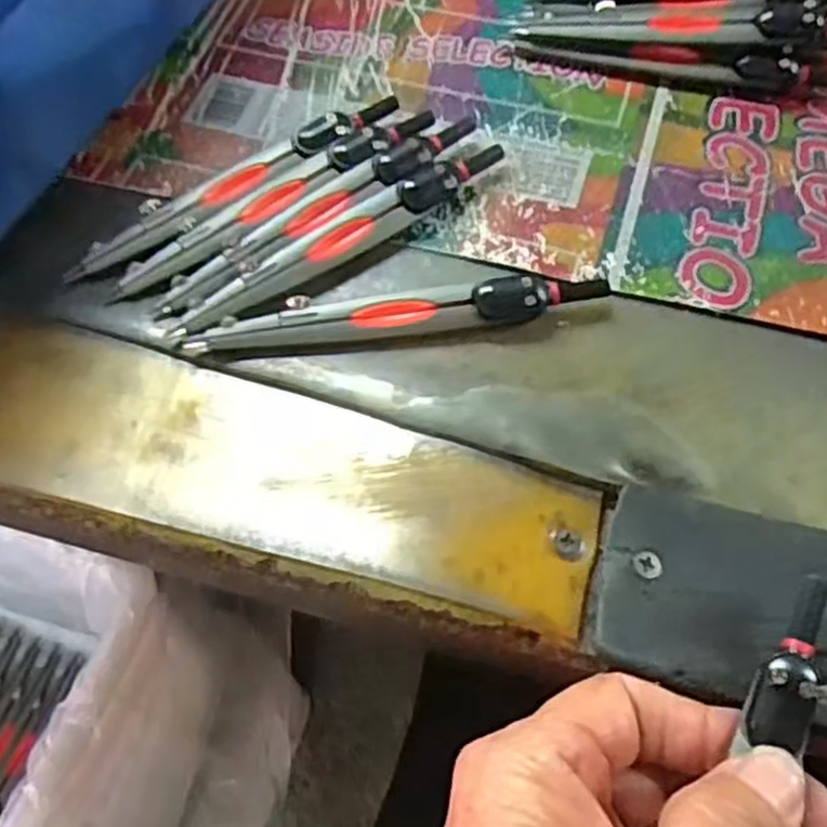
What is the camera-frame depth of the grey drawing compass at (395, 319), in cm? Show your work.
Opposite edges: (181, 351), (608, 286)
True size across the line of sight ~ 13.6 cm
Size in pixels = sqrt((608 - 181)**2 + (351 - 286)**2) = 432 px
Focal length ~ 810 px
Distance from the camera = focal length * true size / size in pixels = 810 * 13.6 / 432 = 25.5 cm
